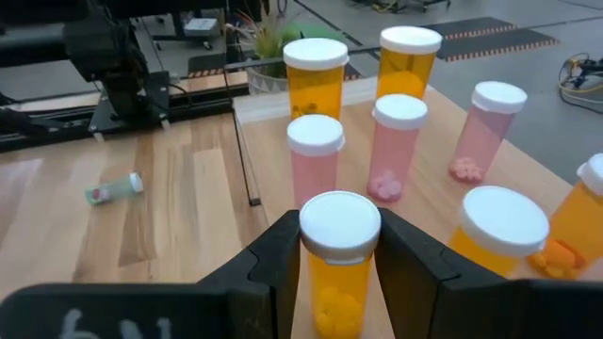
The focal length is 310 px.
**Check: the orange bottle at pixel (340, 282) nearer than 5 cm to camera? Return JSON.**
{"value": false}

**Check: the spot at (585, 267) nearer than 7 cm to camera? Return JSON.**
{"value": false}

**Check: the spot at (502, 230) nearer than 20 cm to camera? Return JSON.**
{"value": true}

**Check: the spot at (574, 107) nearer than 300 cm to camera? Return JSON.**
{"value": true}

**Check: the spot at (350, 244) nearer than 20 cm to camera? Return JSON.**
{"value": true}

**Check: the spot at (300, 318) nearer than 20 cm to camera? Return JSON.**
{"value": true}

